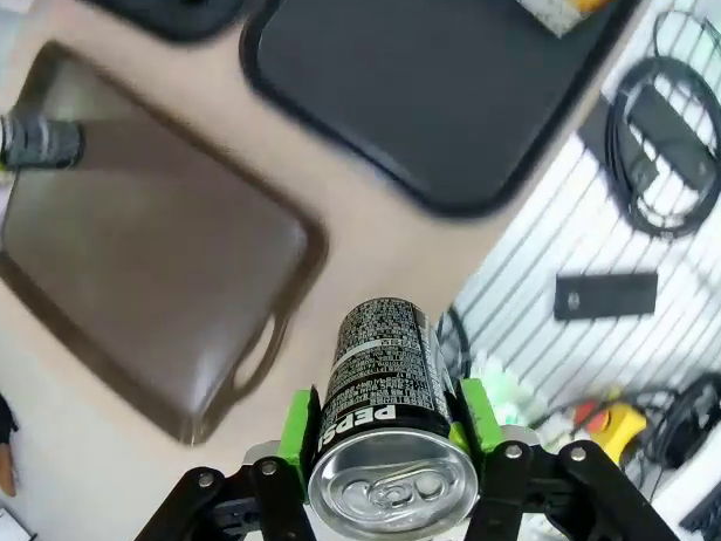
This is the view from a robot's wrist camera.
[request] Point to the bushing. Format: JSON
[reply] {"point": null}
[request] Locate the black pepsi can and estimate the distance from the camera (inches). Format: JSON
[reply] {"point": [384, 427], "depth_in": 4.0}
